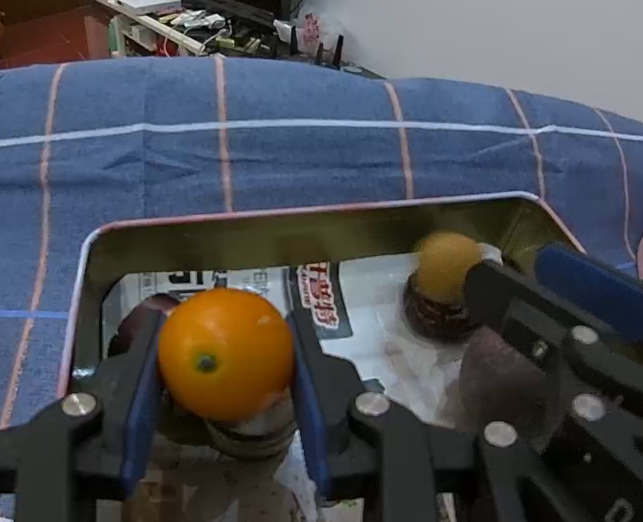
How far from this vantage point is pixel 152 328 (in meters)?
0.101

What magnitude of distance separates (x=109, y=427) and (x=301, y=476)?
8.4 cm

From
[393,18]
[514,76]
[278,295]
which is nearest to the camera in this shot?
[278,295]

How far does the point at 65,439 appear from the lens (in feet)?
0.205

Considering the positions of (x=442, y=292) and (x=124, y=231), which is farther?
(x=442, y=292)

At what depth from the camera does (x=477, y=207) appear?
19.1cm

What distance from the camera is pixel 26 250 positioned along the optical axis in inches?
6.64

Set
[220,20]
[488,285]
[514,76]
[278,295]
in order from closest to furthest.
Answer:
1. [488,285]
2. [278,295]
3. [514,76]
4. [220,20]

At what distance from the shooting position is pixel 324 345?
0.174 meters

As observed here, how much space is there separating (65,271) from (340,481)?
0.157 meters

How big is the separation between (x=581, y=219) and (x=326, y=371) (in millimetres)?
223

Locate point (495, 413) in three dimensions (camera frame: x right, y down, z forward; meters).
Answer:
(0.060, 0.051, 0.131)

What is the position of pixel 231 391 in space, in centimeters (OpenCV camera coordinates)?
(-1.8, 2.8, 8.9)

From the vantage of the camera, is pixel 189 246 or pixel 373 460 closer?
pixel 373 460

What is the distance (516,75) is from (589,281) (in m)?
1.022

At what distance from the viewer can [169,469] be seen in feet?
0.418

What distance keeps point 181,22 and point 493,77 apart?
1.176m

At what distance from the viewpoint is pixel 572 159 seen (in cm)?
23.5

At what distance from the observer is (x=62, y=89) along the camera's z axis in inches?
7.11

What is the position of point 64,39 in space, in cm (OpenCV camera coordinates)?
(-186.9, -166.7, 250.7)

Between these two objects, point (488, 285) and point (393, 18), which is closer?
point (488, 285)

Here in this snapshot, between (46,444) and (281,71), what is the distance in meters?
0.203

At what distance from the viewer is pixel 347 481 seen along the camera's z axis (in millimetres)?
74
